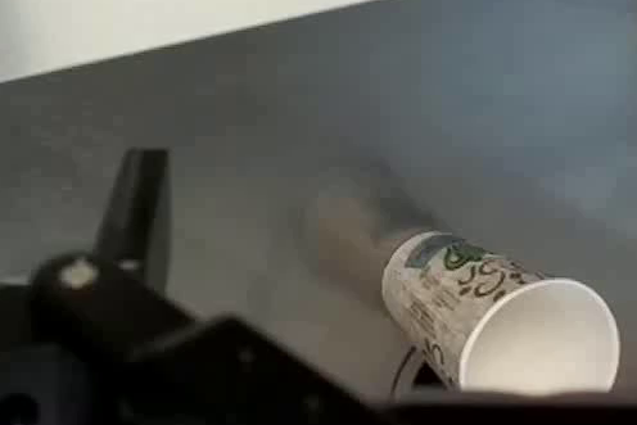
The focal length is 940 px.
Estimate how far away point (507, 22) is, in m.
0.546
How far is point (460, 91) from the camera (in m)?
0.544
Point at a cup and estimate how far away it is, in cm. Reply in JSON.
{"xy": [487, 310], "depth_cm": 43.9}
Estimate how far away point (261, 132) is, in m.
0.511
